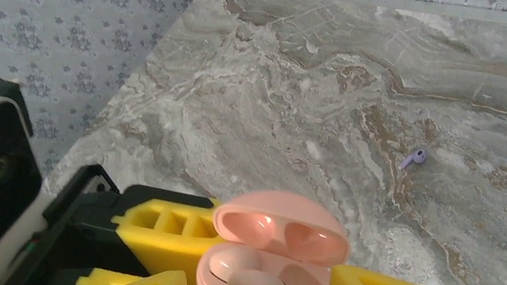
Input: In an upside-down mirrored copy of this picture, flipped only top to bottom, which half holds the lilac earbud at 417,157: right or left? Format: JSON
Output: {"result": "right"}
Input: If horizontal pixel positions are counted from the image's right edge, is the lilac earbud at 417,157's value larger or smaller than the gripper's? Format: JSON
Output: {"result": "smaller"}
